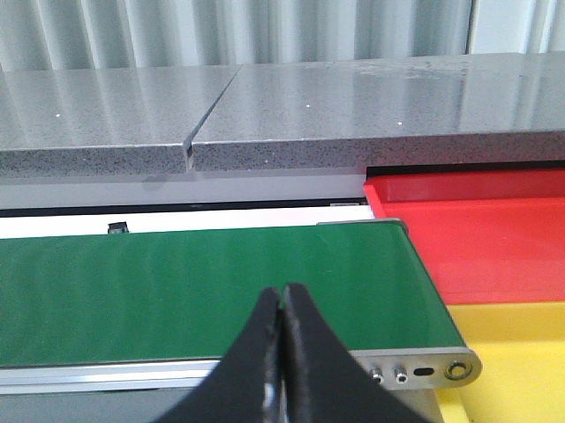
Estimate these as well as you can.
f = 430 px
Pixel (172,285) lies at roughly 32 cm from the camera.
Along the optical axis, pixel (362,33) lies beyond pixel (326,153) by 51 cm.
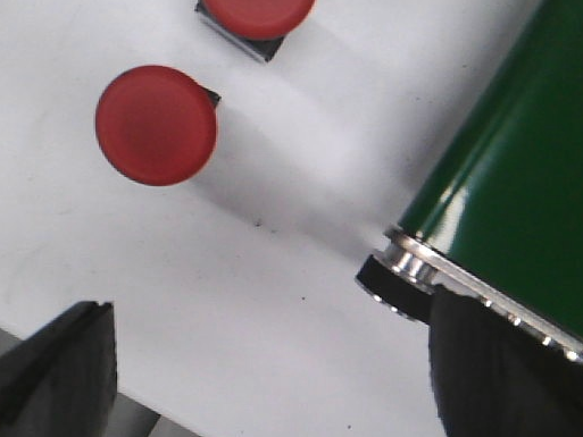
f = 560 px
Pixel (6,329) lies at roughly 26 cm from the camera.
